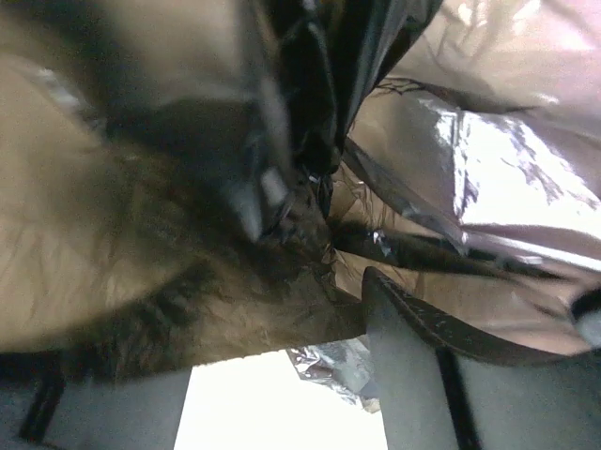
Prompt: Note to self: check how much farther the spot at (209, 422) is from the camera than the spot at (408, 382). Answer in a sentence.
Response: Taking the spot at (408, 382) as the reference, the spot at (209, 422) is farther away by 0.187 m.

Prompt: what is distance of the spot at (60, 429) to the camera
Answer in a sentence.
Response: Measured from the camera, the spot at (60, 429) is 0.063 m away.

Prompt: Camera distance of the spot at (426, 307)? Answer in a sentence.
Response: The range from the camera to the spot at (426, 307) is 0.099 m.

